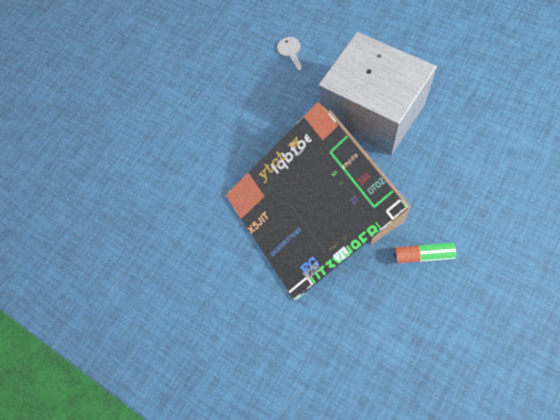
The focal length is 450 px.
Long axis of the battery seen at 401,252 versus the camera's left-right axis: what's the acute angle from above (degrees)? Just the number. 3
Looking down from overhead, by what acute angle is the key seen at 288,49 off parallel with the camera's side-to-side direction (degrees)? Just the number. 50
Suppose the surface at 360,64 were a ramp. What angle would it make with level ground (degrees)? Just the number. 0
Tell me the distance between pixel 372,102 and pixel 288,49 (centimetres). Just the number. 14.8
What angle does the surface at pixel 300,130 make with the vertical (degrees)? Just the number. 63
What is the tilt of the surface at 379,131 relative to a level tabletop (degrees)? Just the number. 90
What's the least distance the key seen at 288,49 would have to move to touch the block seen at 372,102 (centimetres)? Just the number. 5.1
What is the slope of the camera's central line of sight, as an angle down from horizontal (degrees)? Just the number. 69
